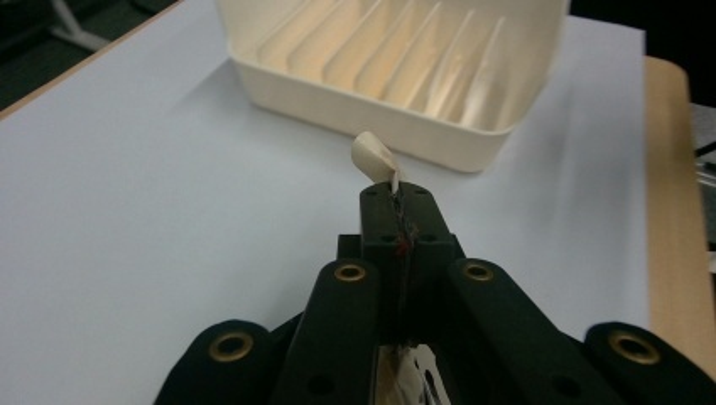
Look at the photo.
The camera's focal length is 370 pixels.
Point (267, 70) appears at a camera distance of 26.7 centimeters.
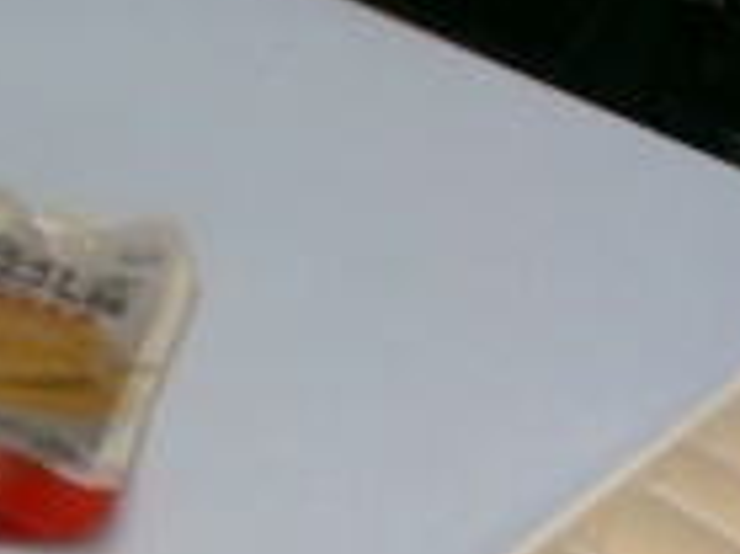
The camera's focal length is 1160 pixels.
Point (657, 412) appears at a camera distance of 38.6 centimeters.
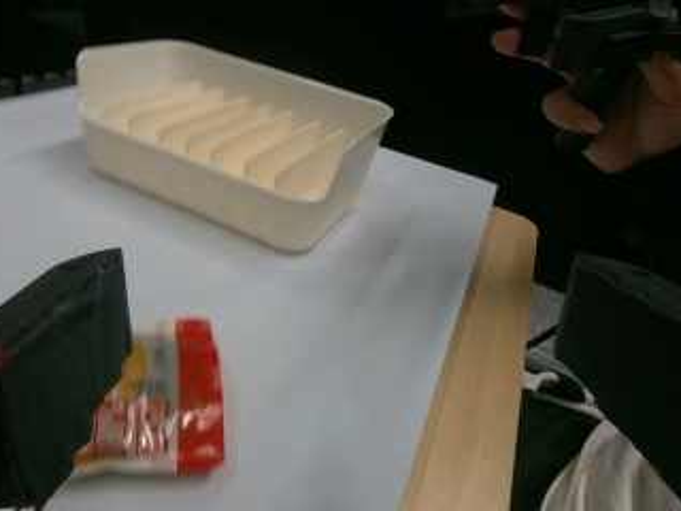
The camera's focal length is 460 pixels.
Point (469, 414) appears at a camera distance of 28.4 centimeters.
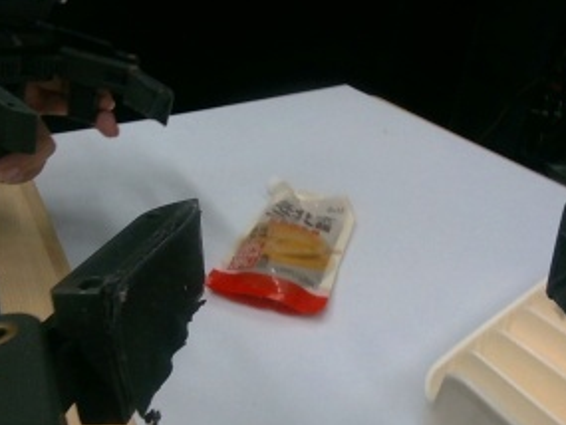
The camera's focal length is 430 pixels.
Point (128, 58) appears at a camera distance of 32.1 centimeters.
